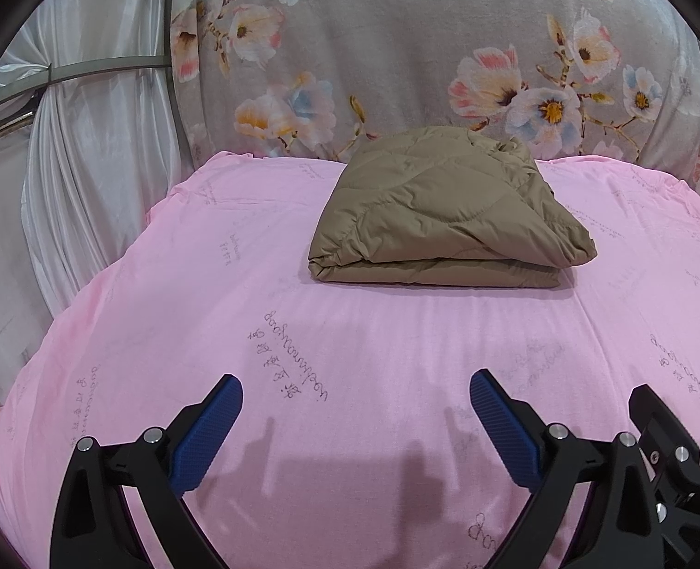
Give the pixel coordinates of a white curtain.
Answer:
(78, 175)

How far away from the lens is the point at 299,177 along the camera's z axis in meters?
0.530

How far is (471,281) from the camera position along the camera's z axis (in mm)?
223

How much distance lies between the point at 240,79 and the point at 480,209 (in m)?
0.674

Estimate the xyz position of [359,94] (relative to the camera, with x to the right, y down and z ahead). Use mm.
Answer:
(19, -426, 532)

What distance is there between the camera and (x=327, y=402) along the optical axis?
6.40 inches

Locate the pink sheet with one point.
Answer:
[355, 342]

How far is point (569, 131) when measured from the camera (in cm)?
45.9

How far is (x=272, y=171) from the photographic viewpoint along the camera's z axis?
0.550m

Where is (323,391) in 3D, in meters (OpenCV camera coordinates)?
(-0.017, 0.068, 0.170)

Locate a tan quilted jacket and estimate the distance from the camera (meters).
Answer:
[443, 212], 0.214 meters

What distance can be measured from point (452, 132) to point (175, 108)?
0.629 metres

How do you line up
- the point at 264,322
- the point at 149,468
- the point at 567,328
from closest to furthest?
the point at 149,468 < the point at 567,328 < the point at 264,322

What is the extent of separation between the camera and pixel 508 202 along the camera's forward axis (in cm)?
20.7

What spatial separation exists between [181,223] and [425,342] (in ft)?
1.582

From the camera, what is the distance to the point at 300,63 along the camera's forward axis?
49.1 cm

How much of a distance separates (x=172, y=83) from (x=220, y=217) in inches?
16.50

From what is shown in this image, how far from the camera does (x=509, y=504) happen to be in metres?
0.090

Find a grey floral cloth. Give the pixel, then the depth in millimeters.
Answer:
(424, 69), 461 millimeters

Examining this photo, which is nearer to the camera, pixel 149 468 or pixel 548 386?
pixel 149 468

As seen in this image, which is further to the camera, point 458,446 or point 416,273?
point 416,273
